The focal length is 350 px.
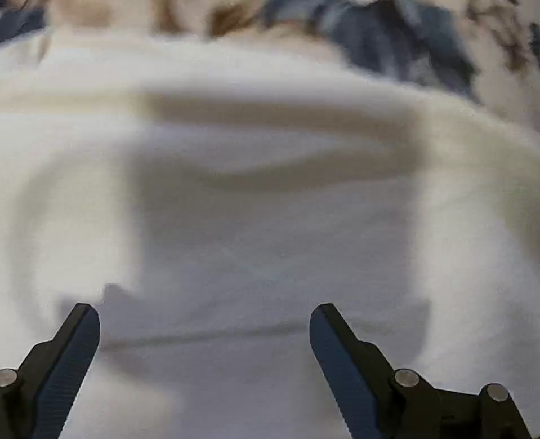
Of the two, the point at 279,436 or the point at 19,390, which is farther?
the point at 279,436

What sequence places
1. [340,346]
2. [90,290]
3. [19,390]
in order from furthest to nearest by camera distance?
[90,290] > [340,346] > [19,390]

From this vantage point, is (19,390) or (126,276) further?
(126,276)

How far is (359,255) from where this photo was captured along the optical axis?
13.9cm

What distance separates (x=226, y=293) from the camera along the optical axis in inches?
5.23

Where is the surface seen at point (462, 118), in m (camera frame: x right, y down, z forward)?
(0.094, -0.046, 0.141)

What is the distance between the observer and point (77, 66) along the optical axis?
0.13m

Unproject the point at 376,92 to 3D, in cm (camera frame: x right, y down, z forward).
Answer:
(4.9, -5.4, 13.9)

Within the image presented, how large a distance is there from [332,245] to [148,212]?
2.99 inches

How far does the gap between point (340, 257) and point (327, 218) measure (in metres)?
0.02

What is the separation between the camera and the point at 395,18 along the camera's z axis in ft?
0.49

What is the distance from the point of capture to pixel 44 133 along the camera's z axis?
0.13m

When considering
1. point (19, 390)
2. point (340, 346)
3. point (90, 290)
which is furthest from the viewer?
point (90, 290)

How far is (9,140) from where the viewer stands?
13.1cm

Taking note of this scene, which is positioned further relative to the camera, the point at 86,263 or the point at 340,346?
the point at 86,263

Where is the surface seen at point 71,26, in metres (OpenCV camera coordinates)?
(-0.096, -0.100, 0.134)

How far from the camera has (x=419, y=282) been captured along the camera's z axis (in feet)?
0.47

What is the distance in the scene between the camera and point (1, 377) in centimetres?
5.8

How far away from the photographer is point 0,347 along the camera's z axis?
11.9 cm

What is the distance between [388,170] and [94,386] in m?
0.16

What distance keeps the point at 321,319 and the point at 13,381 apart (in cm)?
9.0

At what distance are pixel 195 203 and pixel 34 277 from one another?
3.28 inches

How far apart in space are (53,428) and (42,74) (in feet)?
0.51
